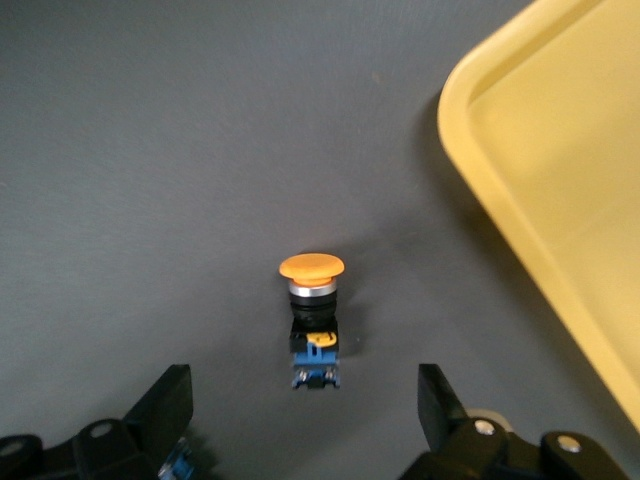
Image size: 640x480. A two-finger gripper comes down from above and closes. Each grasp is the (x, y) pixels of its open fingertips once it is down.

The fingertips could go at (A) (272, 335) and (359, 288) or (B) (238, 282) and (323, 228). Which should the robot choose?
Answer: A

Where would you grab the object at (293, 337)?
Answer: [[275, 317], [354, 312]]

